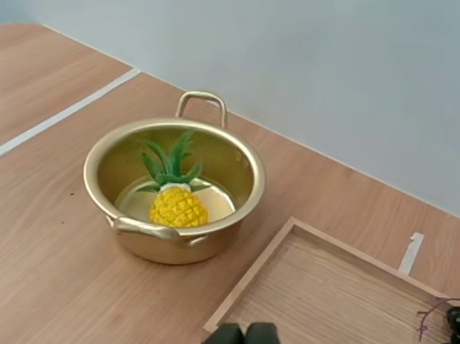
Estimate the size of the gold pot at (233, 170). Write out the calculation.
True size: about 15.8 cm
Edges: (140, 122), (221, 250)
Apparent size = sqrt((221 - 140)^2 + (250 - 122)^2) = 151 px
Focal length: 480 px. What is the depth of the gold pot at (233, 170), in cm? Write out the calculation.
Depth = focal length * true size / apparent size = 480 * 15.8 / 151 = 50.2 cm
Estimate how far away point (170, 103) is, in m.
0.638
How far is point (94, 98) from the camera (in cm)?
61.4
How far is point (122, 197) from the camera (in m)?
0.487
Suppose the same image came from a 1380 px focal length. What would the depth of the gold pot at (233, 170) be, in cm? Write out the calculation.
Depth = focal length * true size / apparent size = 1380 * 15.8 / 151 = 144.4 cm
